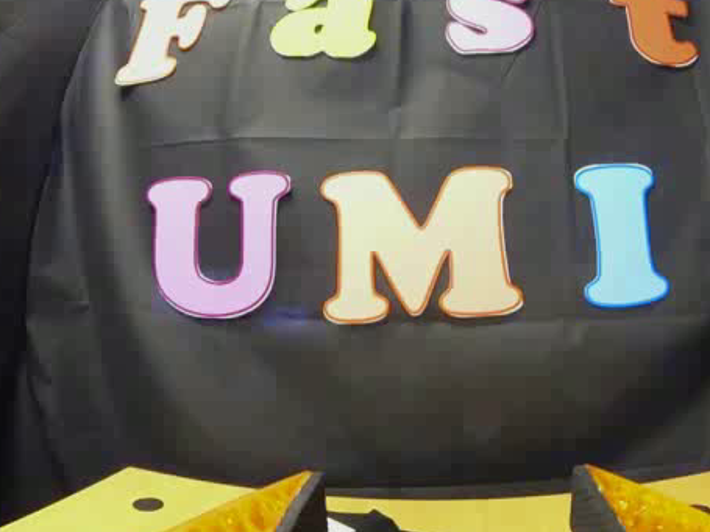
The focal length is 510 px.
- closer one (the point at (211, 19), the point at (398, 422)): The point at (398, 422).
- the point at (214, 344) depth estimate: 36.8 inches.
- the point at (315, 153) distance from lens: 37.7 inches.
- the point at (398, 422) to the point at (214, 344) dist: 14.8 inches.
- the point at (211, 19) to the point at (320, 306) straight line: 30.7 inches.
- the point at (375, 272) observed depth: 35.6 inches.
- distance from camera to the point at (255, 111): 38.9 inches.
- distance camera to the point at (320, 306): 35.9 inches.
